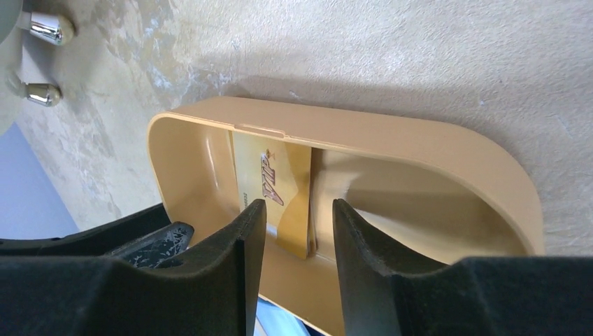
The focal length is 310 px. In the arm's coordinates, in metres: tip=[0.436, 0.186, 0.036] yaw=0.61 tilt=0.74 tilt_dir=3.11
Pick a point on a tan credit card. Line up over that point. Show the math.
Tan credit card: pixel (273, 161)
Where the gripper would land: (311, 194)
Offset right in the picture ≈ -0.024 m
Offset up in the picture ≈ 0.013 m
Picture right, in the arm's axes = (cos(yaw), sin(yaw)) = (cos(0.61), sin(0.61)) = (0.820, 0.573)
Picture up, in the arm's axes = (-sin(yaw), cos(yaw)) = (-0.573, 0.820)
Move = offset right * picture right + offset up * picture up = -0.024 * (0.820, 0.573) + 0.013 * (-0.573, 0.820) = (-0.027, -0.003) m
Goal = tip + move = (0.436, 0.186) + (-0.027, -0.003) = (0.409, 0.183) m
Length of the move = sqrt((-0.027)^2 + (-0.003)^2) = 0.027 m
Lined up already (within 0.02 m)? 0.027 >= 0.02, so no
